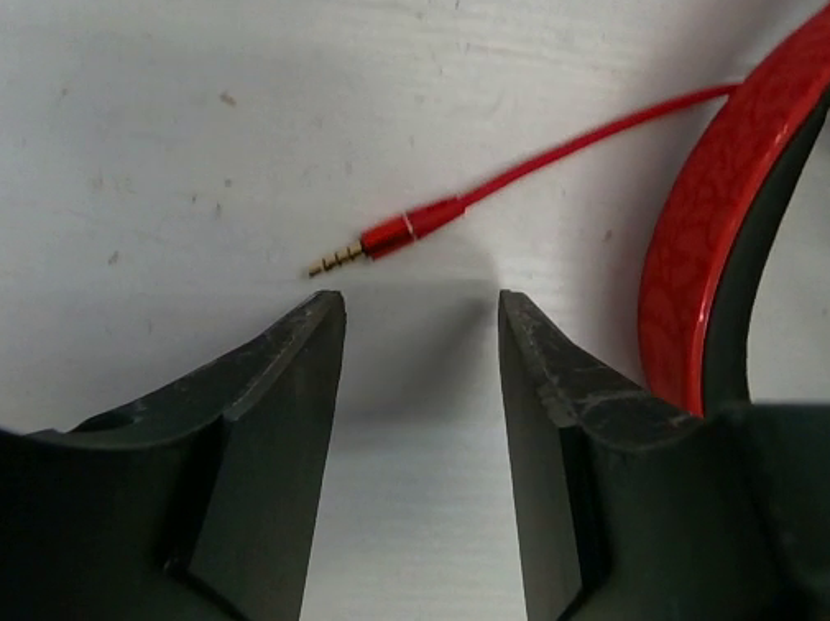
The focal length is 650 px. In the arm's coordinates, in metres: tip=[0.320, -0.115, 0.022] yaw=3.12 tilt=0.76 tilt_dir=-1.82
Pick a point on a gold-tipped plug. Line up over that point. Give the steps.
Gold-tipped plug: pixel (349, 252)
Spot straight below the gripper: (414, 299)
Error right in the picture: about -0.015 m
Error up in the picture: about 0.013 m
Picture right, in the arm's axes = (cos(yaw), sin(yaw)) = (cos(3.12), sin(3.12)) = (-1.000, 0.022)
Picture up, in the arm's axes = (-sin(yaw), cos(yaw)) = (-0.022, -1.000)
Move = error right * picture right + error up * picture up = -0.015 * (-1.000, 0.022) + 0.013 * (-0.022, -1.000) = (0.015, -0.013) m
Target = tip + move = (0.320, -0.115) + (0.015, -0.013) = (0.335, -0.128) m
Distance to move = sqrt(0.015^2 + (-0.013)^2) = 0.01985 m
Lined up already (within 0.02 m)? 0.01985 < 0.02, so yes
